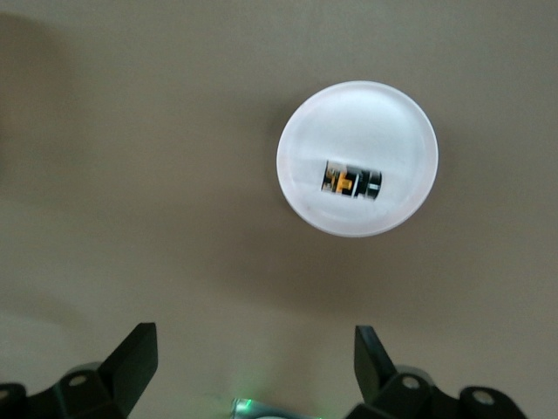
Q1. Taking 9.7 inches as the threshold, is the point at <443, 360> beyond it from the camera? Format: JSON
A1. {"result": true}

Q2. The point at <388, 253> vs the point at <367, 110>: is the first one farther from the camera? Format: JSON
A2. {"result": true}

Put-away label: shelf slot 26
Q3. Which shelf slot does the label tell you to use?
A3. Slot 26

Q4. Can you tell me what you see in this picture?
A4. A small black, orange and silver object lies on a round white dish on a plain greyish-beige surface, with two black gripper fingers at the bottom edge.

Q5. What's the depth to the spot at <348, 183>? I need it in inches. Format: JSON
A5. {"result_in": 15.2}

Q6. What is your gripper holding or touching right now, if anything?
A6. Nothing

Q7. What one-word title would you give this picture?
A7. Dish

